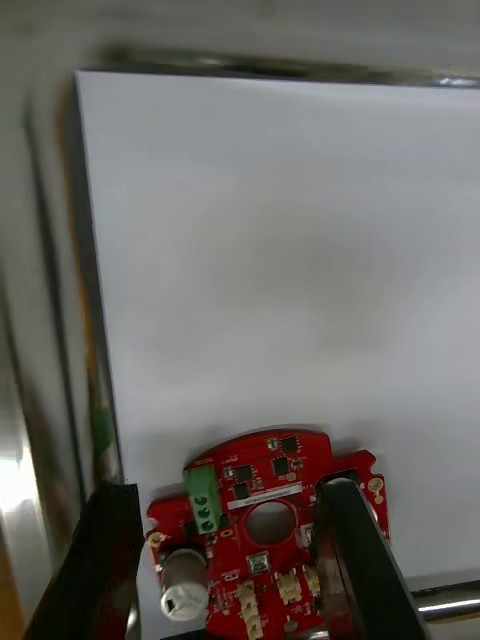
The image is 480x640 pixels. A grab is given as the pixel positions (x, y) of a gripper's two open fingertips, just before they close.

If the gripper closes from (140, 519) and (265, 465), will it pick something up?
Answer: Yes

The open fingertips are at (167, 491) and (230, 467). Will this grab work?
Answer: Yes

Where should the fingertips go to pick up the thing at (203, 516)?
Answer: [[160, 509], [248, 478]]

